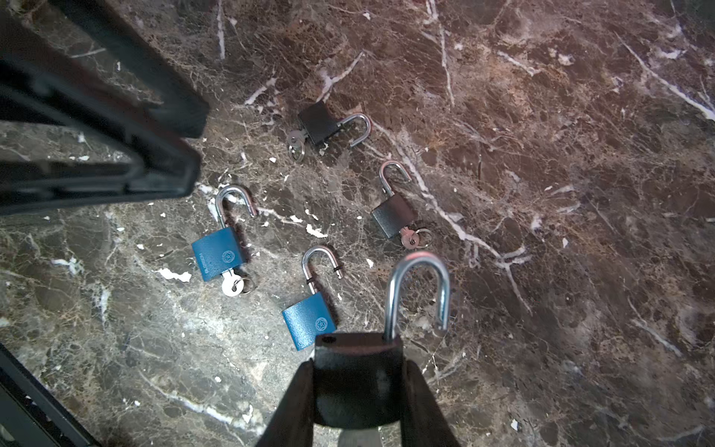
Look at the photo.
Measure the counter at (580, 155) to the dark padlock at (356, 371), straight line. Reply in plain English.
About 29.5 centimetres, straight-line.
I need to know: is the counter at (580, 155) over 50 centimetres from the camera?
No
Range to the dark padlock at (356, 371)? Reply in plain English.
About 8.2 centimetres from the camera.
